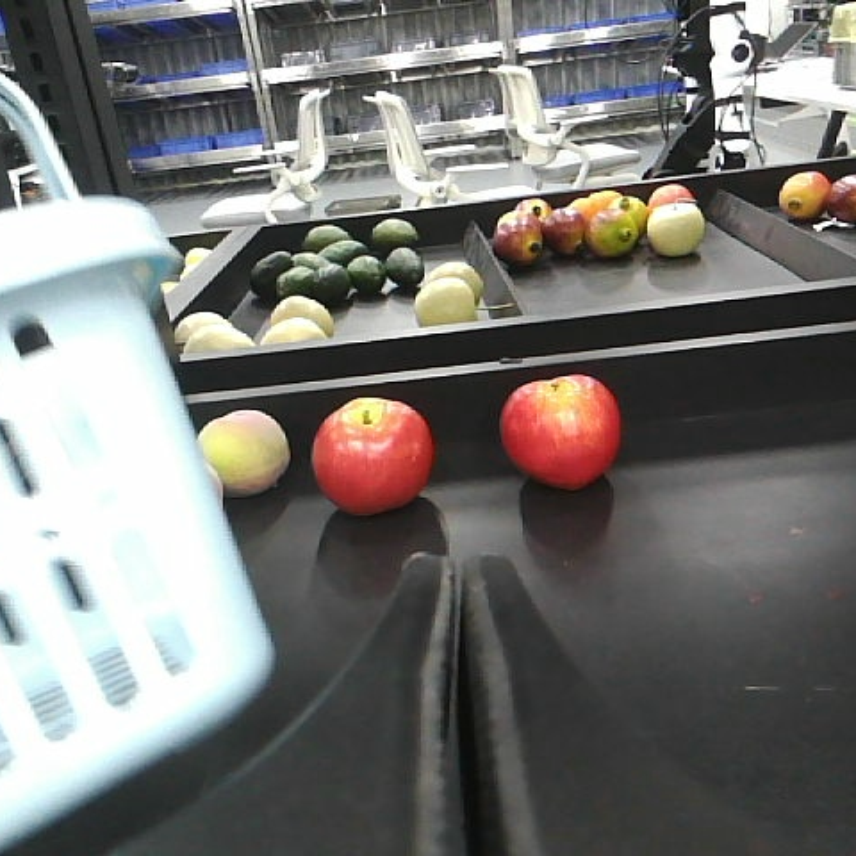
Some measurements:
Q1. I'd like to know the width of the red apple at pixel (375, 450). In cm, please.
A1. Close to 9.7 cm.

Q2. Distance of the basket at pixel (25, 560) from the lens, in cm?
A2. The camera is 27.5 cm from the basket at pixel (25, 560).

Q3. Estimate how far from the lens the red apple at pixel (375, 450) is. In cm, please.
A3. About 68.5 cm.

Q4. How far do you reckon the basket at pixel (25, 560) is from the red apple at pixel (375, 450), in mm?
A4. Best guess: 416 mm.

